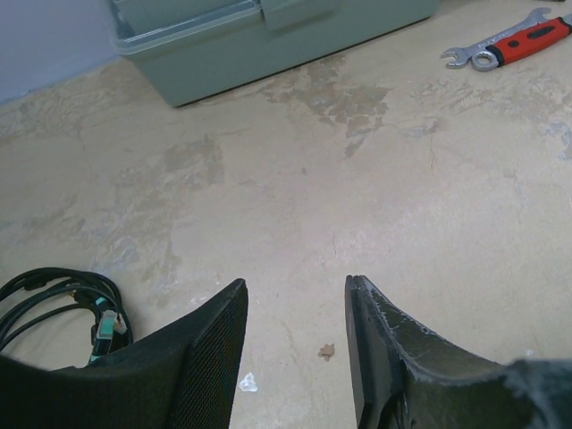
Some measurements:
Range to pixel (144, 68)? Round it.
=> Pixel (144, 68) has a depth from the camera of 18 inches.
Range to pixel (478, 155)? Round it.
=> Pixel (478, 155) has a depth from the camera of 16 inches.
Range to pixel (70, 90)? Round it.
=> Pixel (70, 90) has a depth from the camera of 24 inches.
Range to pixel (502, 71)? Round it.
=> Pixel (502, 71) has a depth from the camera of 18 inches.
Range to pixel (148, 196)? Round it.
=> Pixel (148, 196) has a depth from the camera of 19 inches.
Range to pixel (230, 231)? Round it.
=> Pixel (230, 231) has a depth from the camera of 17 inches.
